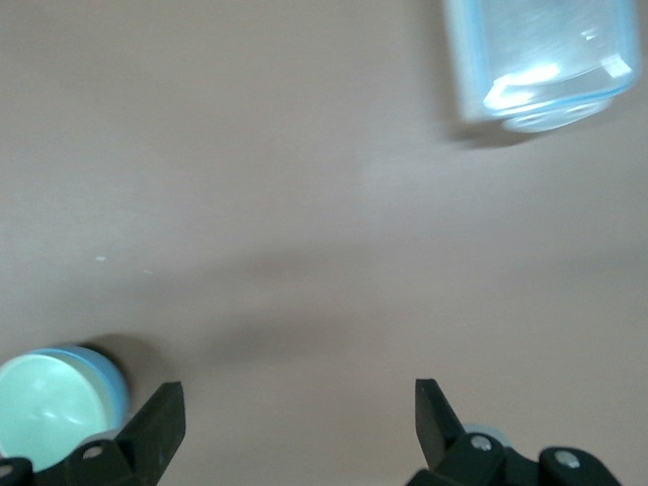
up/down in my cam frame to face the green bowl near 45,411 Down.
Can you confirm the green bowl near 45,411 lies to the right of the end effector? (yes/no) No.
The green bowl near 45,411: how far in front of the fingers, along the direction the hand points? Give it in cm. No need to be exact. 25 centimetres.
